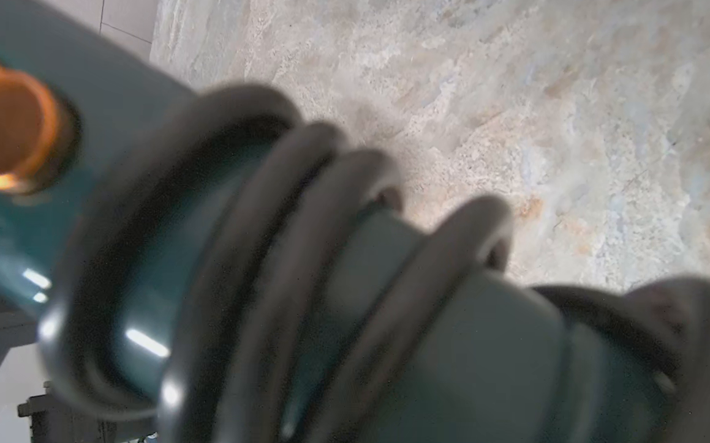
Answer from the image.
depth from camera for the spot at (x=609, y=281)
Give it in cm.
Around 20.7 centimetres

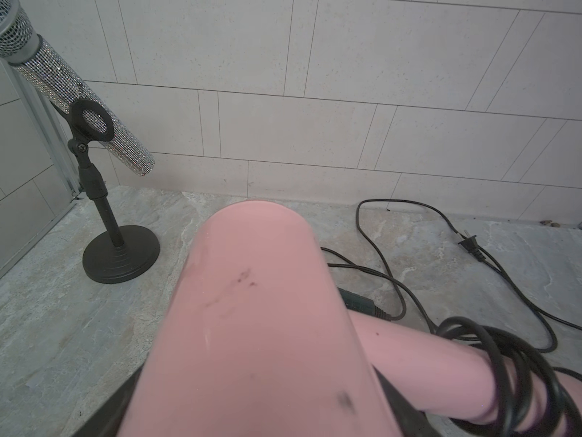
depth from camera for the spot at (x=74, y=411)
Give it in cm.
Around 21.4 centimetres

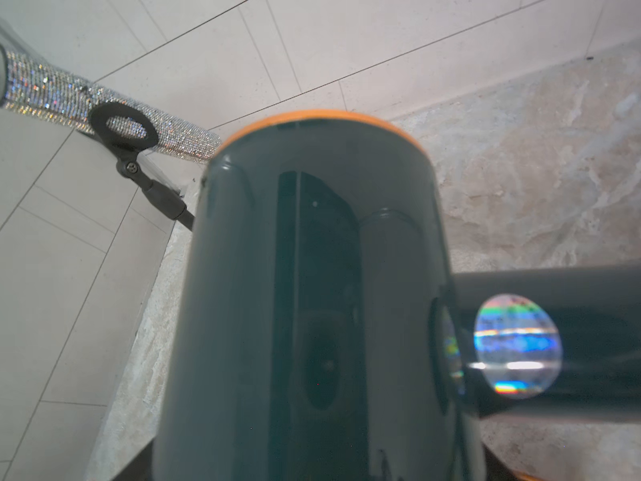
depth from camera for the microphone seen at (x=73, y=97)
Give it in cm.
Around 20.9 centimetres

